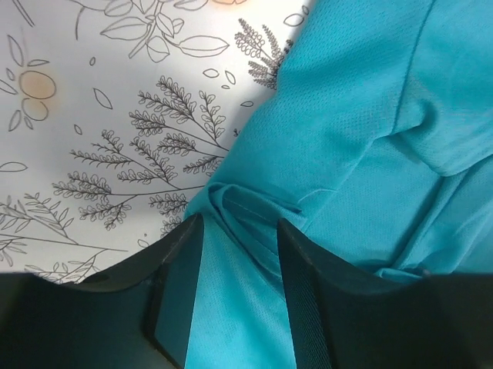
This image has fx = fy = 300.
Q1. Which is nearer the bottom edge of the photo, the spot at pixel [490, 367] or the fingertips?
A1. the spot at pixel [490, 367]

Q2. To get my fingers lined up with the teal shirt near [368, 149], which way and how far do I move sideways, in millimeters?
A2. 69 millimeters to the right

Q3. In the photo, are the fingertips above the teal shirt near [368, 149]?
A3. no

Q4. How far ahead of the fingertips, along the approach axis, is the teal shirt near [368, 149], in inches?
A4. 1.4 inches

